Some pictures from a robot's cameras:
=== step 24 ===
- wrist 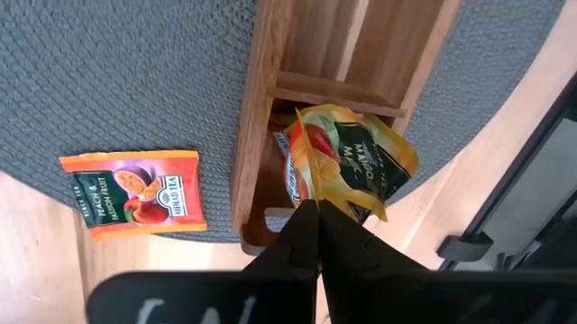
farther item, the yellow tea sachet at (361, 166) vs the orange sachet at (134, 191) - the orange sachet
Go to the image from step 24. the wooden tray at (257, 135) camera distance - 0.134 m
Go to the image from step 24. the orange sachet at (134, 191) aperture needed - 0.074 m
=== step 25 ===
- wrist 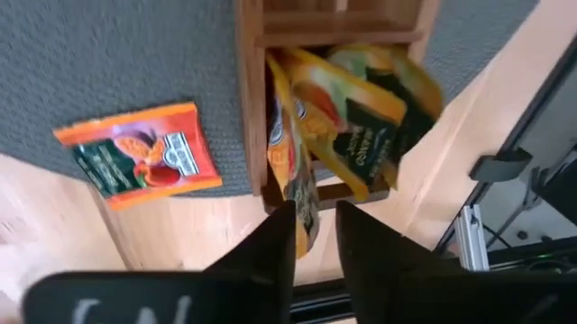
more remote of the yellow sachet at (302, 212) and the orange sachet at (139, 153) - the orange sachet
